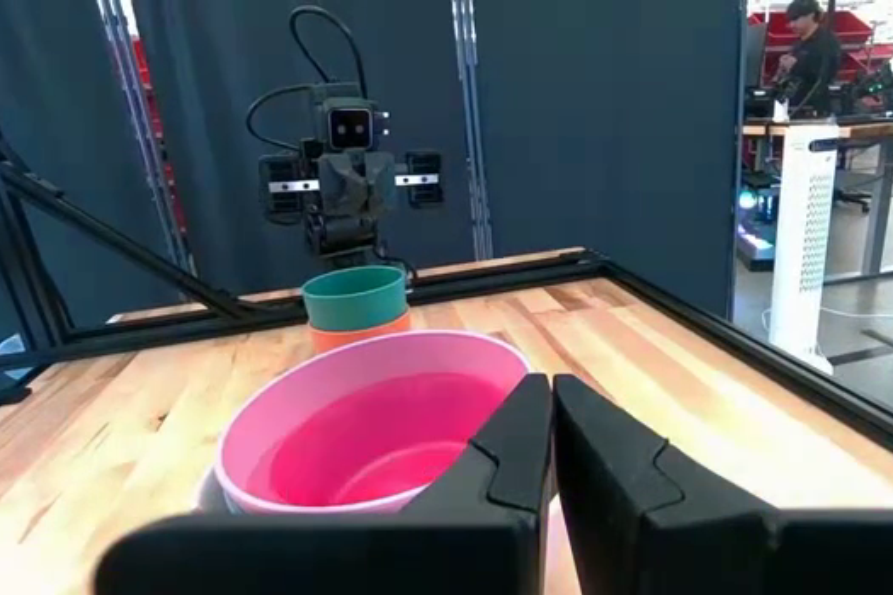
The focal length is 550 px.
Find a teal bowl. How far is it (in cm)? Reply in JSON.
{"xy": [354, 298], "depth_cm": 39.8}
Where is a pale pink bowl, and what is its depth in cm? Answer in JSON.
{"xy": [342, 439], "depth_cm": 31.1}
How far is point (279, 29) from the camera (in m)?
1.394
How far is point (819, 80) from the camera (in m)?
3.226
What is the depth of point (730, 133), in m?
1.726
